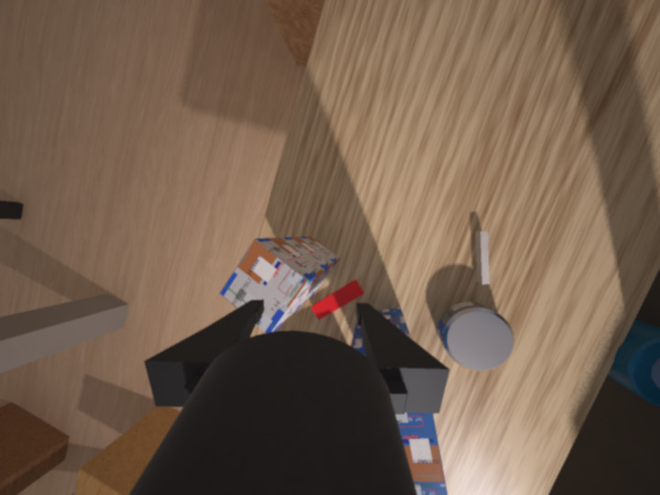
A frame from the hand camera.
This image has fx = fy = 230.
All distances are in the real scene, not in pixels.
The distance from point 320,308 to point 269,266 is 19.1 centimetres.
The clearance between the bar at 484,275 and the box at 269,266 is 19.3 centimetres.
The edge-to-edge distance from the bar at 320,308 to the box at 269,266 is 1.7 centimetres.
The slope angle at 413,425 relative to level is 0°.
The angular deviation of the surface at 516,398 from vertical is 90°.
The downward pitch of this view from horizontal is 78°.
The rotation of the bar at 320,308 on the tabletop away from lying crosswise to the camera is 33°.
